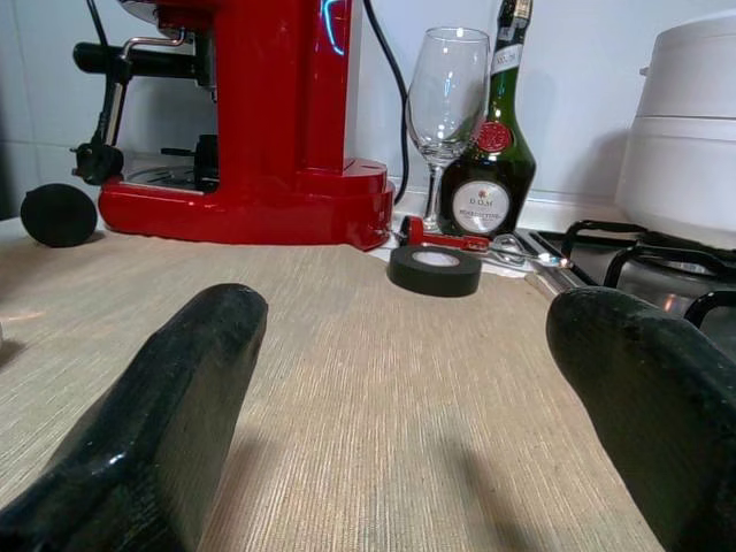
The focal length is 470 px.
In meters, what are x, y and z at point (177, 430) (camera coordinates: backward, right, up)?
(-0.061, -0.025, -0.021)

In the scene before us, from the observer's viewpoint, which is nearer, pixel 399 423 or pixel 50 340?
pixel 399 423

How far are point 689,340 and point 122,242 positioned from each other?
0.387m

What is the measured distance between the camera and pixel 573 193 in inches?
21.50

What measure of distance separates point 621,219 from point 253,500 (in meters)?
0.545

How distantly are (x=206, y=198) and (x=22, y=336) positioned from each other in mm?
193

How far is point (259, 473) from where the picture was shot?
0.497ft

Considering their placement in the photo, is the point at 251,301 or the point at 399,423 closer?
the point at 251,301

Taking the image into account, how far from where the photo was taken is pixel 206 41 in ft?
1.324

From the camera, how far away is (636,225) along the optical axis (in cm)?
42.1

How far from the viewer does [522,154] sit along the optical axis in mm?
447

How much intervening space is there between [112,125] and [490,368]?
403 millimetres

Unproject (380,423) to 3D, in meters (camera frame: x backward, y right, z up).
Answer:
(-0.180, 0.005, -0.060)

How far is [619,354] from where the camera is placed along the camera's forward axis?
7.8 cm

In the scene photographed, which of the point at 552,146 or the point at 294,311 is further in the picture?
the point at 552,146

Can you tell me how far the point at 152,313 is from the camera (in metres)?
0.250

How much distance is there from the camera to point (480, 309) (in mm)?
298

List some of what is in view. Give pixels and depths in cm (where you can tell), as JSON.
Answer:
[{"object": "wine glass", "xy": [446, 92]}, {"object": "dark bottle", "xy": [490, 138], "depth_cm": 44.1}]
